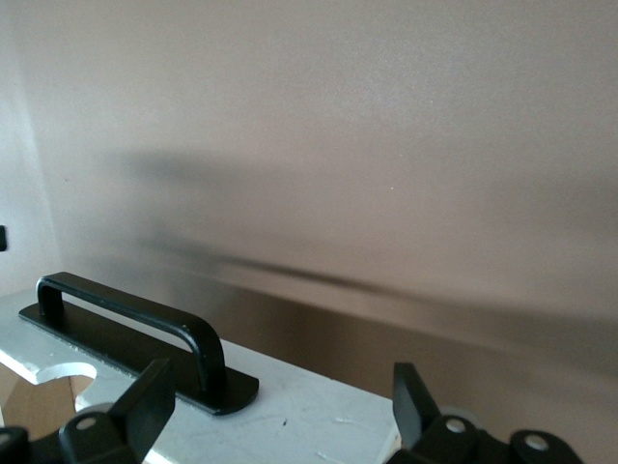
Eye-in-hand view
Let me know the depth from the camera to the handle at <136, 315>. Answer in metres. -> 0.191
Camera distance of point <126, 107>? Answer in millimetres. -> 395
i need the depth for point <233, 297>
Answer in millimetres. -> 375
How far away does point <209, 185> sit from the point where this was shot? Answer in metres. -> 0.357
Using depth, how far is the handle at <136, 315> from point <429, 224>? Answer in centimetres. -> 18.9
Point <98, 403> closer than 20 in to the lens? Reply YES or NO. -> YES
